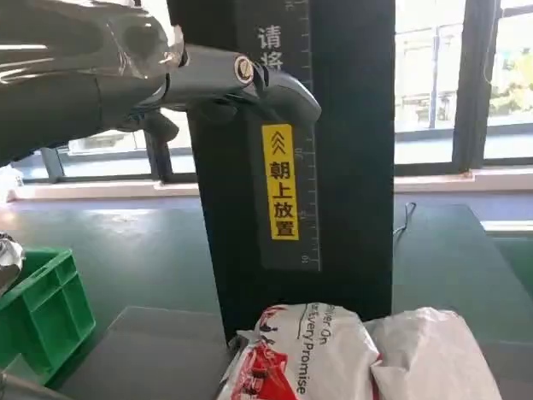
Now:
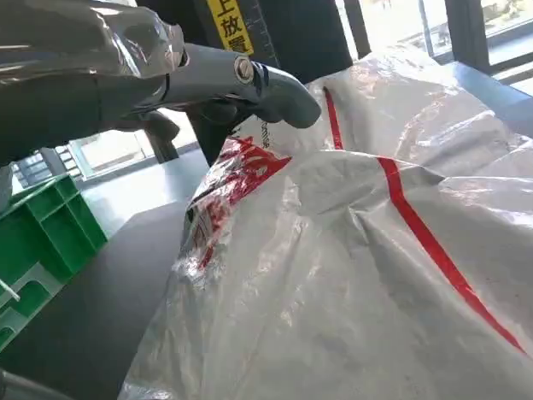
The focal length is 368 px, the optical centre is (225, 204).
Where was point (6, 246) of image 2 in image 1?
out of view
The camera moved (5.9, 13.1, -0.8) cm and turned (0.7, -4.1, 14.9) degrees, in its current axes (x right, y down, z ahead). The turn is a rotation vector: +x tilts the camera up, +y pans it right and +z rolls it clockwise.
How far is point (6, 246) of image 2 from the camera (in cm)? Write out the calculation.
Match in image 1: out of view, so can't triangulate
Estimated depth ~ 33.7 cm
